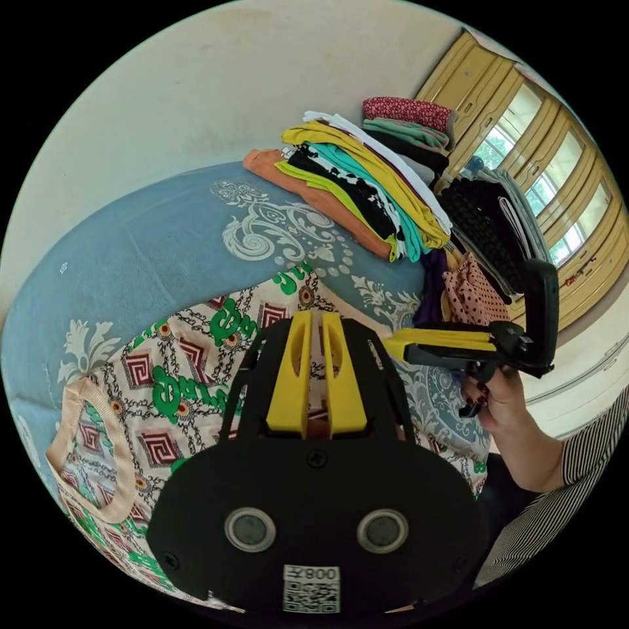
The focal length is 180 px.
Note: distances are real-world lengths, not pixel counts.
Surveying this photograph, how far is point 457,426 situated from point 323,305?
305mm

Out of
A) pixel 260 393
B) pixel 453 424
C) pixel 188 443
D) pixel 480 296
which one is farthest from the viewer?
pixel 480 296

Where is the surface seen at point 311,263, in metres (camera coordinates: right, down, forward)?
(-0.009, -0.093, 0.292)

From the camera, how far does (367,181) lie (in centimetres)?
27.0

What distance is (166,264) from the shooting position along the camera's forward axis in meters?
0.198

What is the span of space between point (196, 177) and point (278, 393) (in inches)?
20.09

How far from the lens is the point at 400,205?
0.852ft

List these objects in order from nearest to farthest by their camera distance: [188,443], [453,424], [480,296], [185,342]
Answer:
[188,443] < [185,342] < [453,424] < [480,296]

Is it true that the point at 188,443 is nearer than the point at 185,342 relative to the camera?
Yes

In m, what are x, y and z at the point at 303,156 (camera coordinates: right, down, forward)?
(-0.030, -0.346, 0.299)

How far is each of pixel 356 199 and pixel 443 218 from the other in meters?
0.169

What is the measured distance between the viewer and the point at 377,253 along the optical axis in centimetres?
35.5

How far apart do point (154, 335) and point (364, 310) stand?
0.945ft

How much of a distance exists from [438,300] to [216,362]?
0.399m

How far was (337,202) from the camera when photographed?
0.328 m

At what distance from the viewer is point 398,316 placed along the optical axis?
304 mm

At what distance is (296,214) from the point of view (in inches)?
13.46

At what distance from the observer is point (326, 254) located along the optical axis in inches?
12.38

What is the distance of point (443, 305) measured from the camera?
1.046ft

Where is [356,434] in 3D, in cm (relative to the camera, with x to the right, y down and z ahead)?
(1.5, 4.4, 6.1)

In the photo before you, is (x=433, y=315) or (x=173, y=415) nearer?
(x=173, y=415)

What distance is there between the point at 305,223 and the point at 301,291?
173 millimetres

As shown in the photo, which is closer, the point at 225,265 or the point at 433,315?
the point at 225,265
